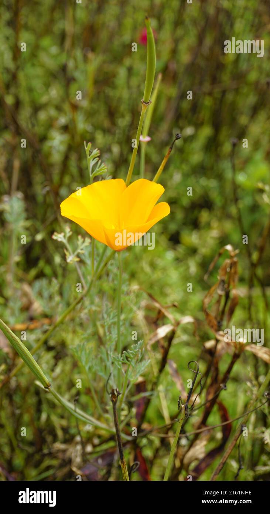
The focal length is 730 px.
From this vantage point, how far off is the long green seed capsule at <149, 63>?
0.379 m
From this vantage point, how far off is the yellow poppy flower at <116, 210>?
0.442 m
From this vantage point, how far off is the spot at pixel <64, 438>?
0.572 m
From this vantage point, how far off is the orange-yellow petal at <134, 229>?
0.401 m
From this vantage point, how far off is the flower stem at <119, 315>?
0.437 m
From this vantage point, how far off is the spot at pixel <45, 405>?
0.575 m
